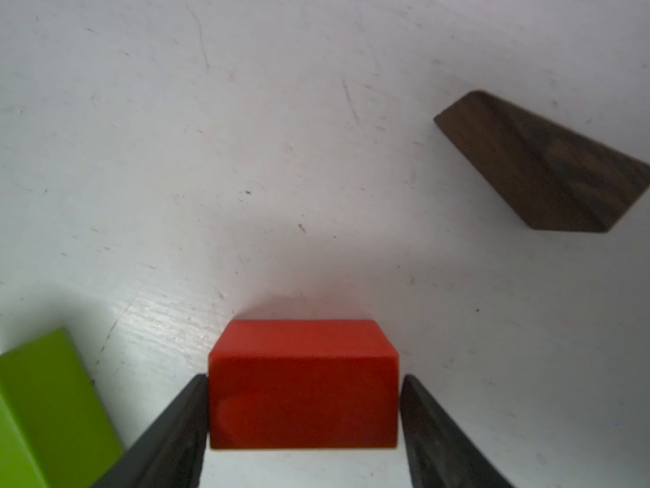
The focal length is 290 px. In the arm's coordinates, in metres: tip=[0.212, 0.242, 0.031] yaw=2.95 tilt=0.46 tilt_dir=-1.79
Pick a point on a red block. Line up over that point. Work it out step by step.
Red block: at (304, 379)
Spot straight below the gripper: (301, 392)
Error right in the image ~ 0.001 m
Error up in the image ~ 0.007 m
Image right, in the arm's axes = (cos(yaw), sin(yaw)) = (cos(2.95), sin(2.95)) = (-0.982, 0.190)
Image up, in the arm's axes = (-sin(yaw), cos(yaw)) = (-0.190, -0.982)
Move = error right * image right + error up * image up = 0.001 * (-0.982, 0.190) + 0.007 * (-0.190, -0.982) = (-0.002, -0.007) m
Target = tip + move = (0.212, 0.242) + (-0.002, -0.007) = (0.210, 0.235) m
Distance to move = sqrt((-0.002)**2 + (-0.007)**2) = 0.007 m
Lined up before the move (within 0.02 m)? 0.007 < 0.02, so yes
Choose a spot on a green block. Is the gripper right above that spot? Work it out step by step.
Green block: at (13, 425)
Spot straight below the gripper: (301, 392)
Error right in the image ~ -0.093 m
Error up in the image ~ -0.010 m
Image right, in the arm's axes = (cos(yaw), sin(yaw)) = (cos(2.95), sin(2.95)) = (-0.982, 0.190)
Image up, in the arm's axes = (-sin(yaw), cos(yaw)) = (-0.190, -0.982)
Move = error right * image right + error up * image up = -0.093 * (-0.982, 0.190) + (-0.010) * (-0.190, -0.982) = (0.093, -0.008) m
Target = tip + move = (0.212, 0.242) + (0.093, -0.008) = (0.305, 0.234) m
Distance to move = sqrt(0.093**2 + (-0.008)**2) = 0.093 m
Lined up (within 0.02 m)? 0.093 >= 0.02, so no
